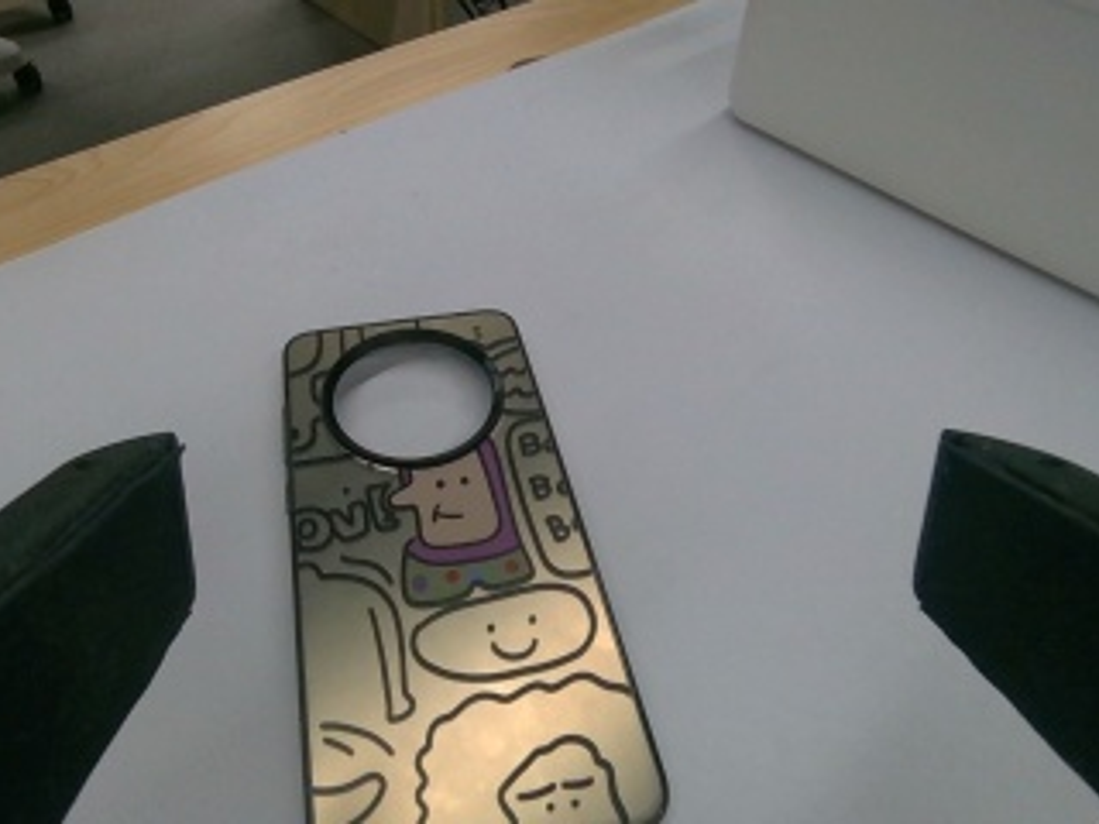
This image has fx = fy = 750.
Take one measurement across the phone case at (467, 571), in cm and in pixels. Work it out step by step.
Actual span ~ 7.7 cm
Edges: (297, 583), (592, 564)
Apparent span = sqrt((592 - 297)**2 + (583 - 564)**2) = 296 px
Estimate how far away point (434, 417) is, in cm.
24.3
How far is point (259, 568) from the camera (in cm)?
20.7
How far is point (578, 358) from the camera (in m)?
0.259
